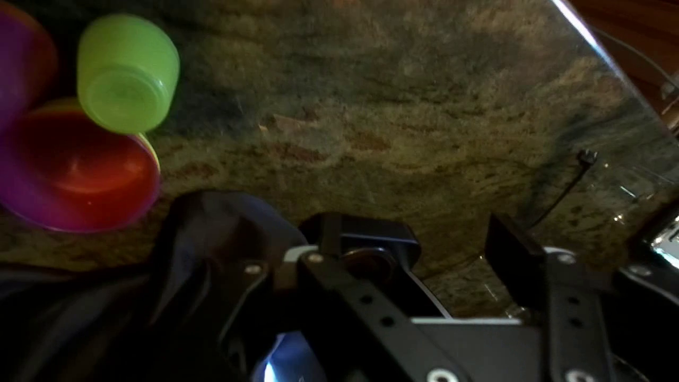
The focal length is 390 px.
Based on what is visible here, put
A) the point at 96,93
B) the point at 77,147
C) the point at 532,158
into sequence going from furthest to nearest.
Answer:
1. the point at 532,158
2. the point at 77,147
3. the point at 96,93

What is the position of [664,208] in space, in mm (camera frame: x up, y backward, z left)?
(-36, -847, -701)

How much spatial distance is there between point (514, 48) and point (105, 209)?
47.3 cm

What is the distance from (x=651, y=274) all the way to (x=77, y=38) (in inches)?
15.41

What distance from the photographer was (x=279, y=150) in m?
0.443

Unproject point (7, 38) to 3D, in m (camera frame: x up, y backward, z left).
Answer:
(0.104, -0.264, 0.227)

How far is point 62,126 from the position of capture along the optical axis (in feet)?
1.021

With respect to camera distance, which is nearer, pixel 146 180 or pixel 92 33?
pixel 92 33

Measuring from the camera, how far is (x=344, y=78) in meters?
0.412

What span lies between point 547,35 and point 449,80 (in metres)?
0.132

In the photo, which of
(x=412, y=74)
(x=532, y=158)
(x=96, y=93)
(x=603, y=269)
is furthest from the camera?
(x=603, y=269)

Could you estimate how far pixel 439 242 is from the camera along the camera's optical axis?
654 millimetres

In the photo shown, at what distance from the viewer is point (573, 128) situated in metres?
0.586

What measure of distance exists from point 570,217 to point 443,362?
0.786 m

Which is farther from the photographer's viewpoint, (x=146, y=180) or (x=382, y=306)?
(x=146, y=180)

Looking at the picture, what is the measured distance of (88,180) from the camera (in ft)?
1.146

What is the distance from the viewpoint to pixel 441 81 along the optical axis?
45.5 centimetres

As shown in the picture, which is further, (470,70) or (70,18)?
(470,70)

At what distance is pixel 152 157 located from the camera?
328 millimetres

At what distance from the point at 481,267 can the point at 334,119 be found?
47.1 cm

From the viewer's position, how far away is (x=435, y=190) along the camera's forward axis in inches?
22.52

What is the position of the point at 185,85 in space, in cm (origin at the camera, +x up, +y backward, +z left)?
(10.0, -36.4, 14.6)

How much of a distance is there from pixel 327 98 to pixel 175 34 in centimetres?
15.8
